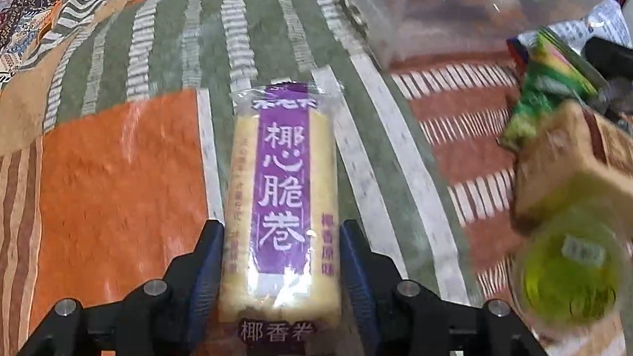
To look directly at the green wrapper, should a person sharing the camera's viewpoint turn left or right?
Right
To find the purple-and-cream coconut roll pack in the image after spotting the green wrapper, should I look left or right?
Left
